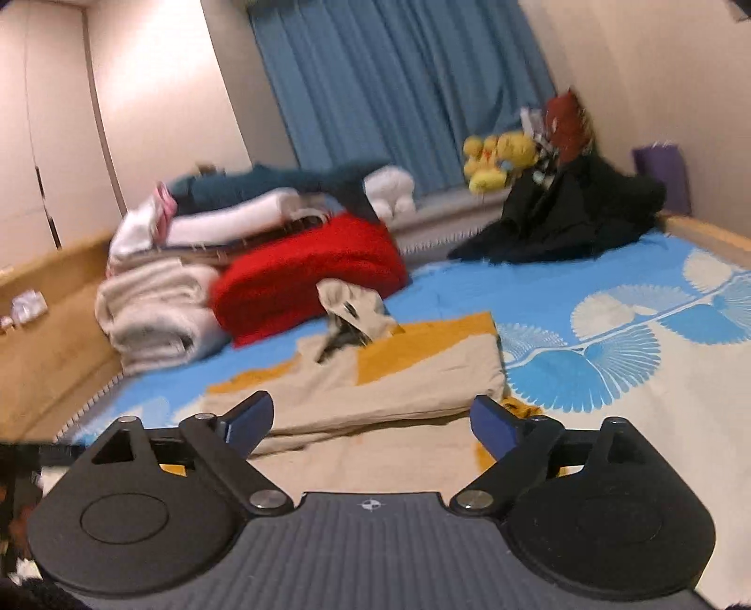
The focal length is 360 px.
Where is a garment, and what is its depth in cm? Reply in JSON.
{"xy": [593, 208], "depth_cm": 81.2}
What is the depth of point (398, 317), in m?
0.872
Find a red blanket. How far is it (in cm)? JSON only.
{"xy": [267, 293], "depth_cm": 99.1}
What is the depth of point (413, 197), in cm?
204.3
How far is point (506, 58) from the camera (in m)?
1.676
